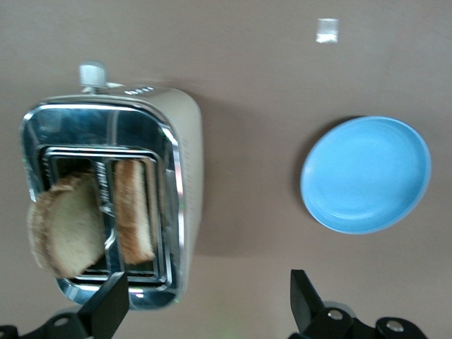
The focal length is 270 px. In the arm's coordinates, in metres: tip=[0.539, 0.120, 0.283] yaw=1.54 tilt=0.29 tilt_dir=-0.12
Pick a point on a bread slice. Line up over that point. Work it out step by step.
Bread slice: at (66, 236)
Going straight down, the gripper lands at: (226, 143)
Gap right in the image: about -0.144 m
Gap up in the image: about -0.029 m
Image right, in the arm's axes = (cos(yaw), sin(yaw)) = (cos(1.54), sin(1.54)) = (0.031, 1.000)
Image up, in the arm's axes = (-sin(yaw), cos(yaw)) = (-1.000, 0.031)
Move = gap right * image right + gap up * image up = -0.144 * (0.031, 1.000) + (-0.029) * (-1.000, 0.031) = (0.025, -0.145) m
Target = tip + move = (0.539, 0.120) + (0.025, -0.145) = (0.564, -0.025) m
Distance to move = sqrt(0.025^2 + (-0.145)^2) = 0.147 m
Lined up before moving (within 0.02 m)? 0.147 >= 0.02, so no
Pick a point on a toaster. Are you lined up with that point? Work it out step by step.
Toaster: at (104, 126)
Going straight down, the gripper lands at: (226, 143)
Gap right in the image: about -0.101 m
Gap up in the image: about 0.069 m
Image right, in the arm's axes = (cos(yaw), sin(yaw)) = (cos(1.54), sin(1.54)) = (0.031, 1.000)
Image up, in the arm's axes = (-sin(yaw), cos(yaw)) = (-1.000, 0.031)
Move = gap right * image right + gap up * image up = -0.101 * (0.031, 1.000) + 0.069 * (-1.000, 0.031) = (-0.072, -0.099) m
Target = tip + move = (0.539, 0.120) + (-0.072, -0.099) = (0.467, 0.021) m
Distance to move = sqrt((-0.072)^2 + (-0.099)^2) = 0.122 m
Lined up (within 0.02 m)? 0.122 >= 0.02, so no
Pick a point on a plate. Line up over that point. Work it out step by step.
Plate: at (366, 172)
Going straight down, the gripper lands at: (226, 143)
Gap right in the image: about 0.227 m
Gap up in the image: about -0.049 m
Image right, in the arm's axes = (cos(yaw), sin(yaw)) = (cos(1.54), sin(1.54)) = (0.031, 1.000)
Image up, in the arm's axes = (-sin(yaw), cos(yaw)) = (-1.000, 0.031)
Move = gap right * image right + gap up * image up = 0.227 * (0.031, 1.000) + (-0.049) * (-1.000, 0.031) = (0.056, 0.225) m
Target = tip + move = (0.539, 0.120) + (0.056, 0.225) = (0.595, 0.345) m
Distance to move = sqrt(0.056^2 + 0.225^2) = 0.232 m
Lined up before moving (within 0.02 m)? 0.232 >= 0.02, so no
